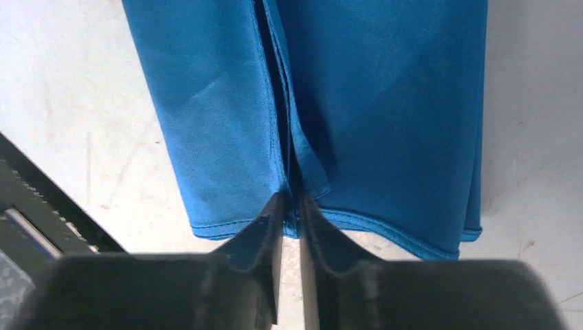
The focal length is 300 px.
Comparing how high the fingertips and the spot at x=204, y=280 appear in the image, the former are higher.
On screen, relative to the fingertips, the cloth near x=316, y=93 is higher.
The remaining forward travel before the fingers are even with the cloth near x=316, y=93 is 3 centimetres.
